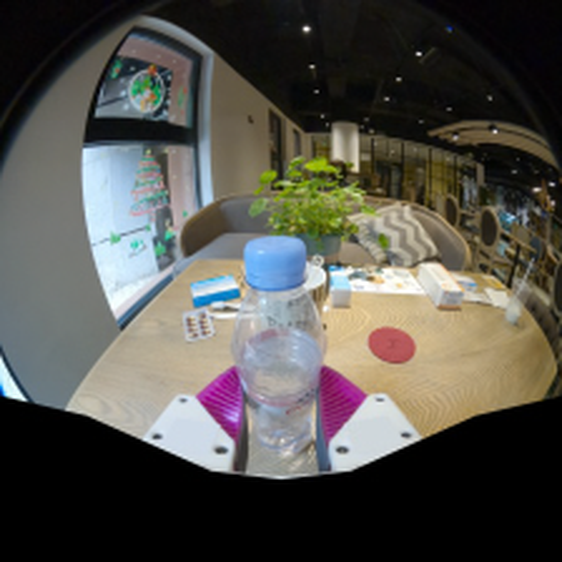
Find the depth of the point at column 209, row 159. 153.8 cm
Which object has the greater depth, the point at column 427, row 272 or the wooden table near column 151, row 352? the point at column 427, row 272
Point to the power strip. no power strip in this image
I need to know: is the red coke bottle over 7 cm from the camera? can't see any red coke bottle
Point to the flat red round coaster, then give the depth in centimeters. column 392, row 344, 32.8 cm
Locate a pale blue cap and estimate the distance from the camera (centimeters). column 277, row 262, 8.8 cm
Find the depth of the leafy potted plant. 46.7 cm
